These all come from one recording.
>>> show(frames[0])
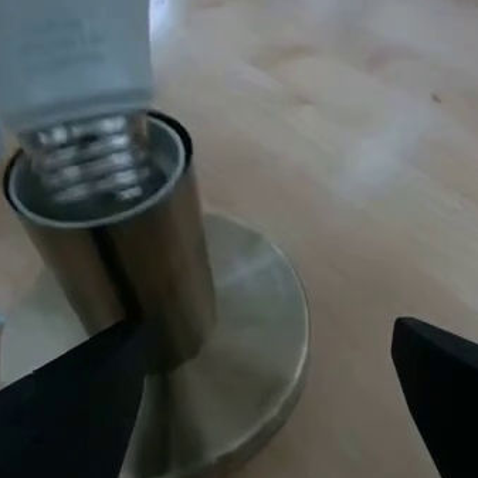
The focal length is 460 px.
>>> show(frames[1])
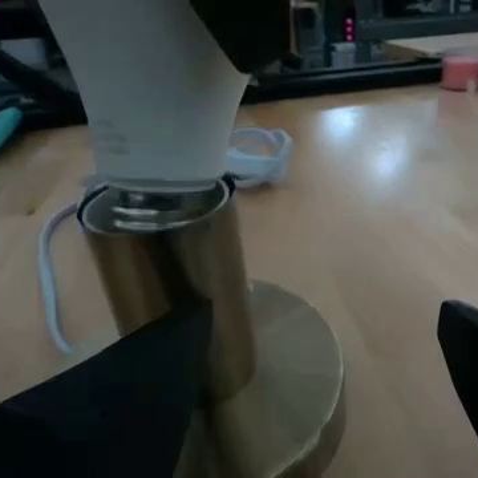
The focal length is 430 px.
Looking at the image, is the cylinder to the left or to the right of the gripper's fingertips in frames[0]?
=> left
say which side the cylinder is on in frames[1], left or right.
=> left
